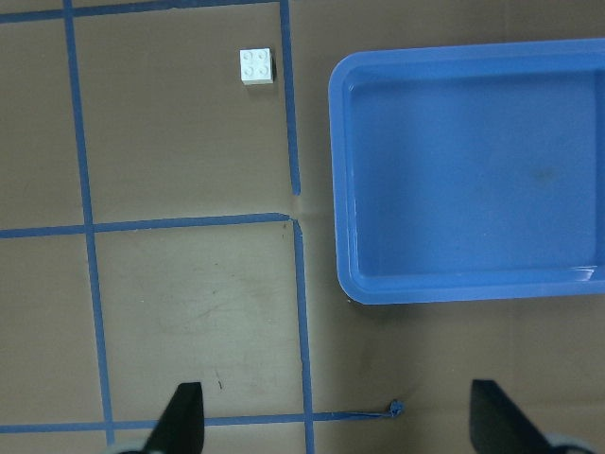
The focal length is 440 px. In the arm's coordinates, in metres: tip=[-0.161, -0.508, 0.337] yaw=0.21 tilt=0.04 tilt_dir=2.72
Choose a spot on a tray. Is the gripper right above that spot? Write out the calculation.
Tray: pixel (340, 188)
Going straight down, the gripper lands at: (324, 252)
Error right in the image ~ 0.017 m
Error up in the image ~ 0.073 m
Image right, in the arm's axes = (cos(yaw), sin(yaw)) = (cos(0.21), sin(0.21)) = (0.978, 0.208)
Image up, in the arm's axes = (-sin(yaw), cos(yaw)) = (-0.208, 0.978)
Move = error right * image right + error up * image up = 0.017 * (0.978, 0.208) + 0.073 * (-0.208, 0.978) = (0.001, 0.075) m
New position = tip + move = (-0.161, -0.508) + (0.001, 0.075) = (-0.160, -0.433) m
Length of the move = sqrt(0.001**2 + 0.075**2) = 0.075 m
Lined up (within 0.02 m)? 0.075 >= 0.02, so no
